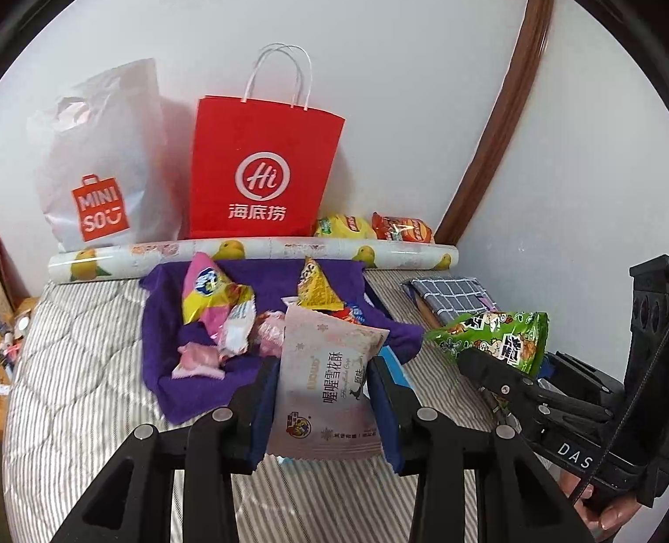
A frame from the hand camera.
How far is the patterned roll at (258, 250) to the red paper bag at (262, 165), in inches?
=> Roughly 5.3 in.
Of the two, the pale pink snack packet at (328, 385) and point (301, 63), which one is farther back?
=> Point (301, 63) sits farther back.
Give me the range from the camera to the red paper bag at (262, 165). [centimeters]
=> Depth: 38.0 cm.
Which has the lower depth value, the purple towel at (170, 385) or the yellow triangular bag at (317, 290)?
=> The purple towel is in front.
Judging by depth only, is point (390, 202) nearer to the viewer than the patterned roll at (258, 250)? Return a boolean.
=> False
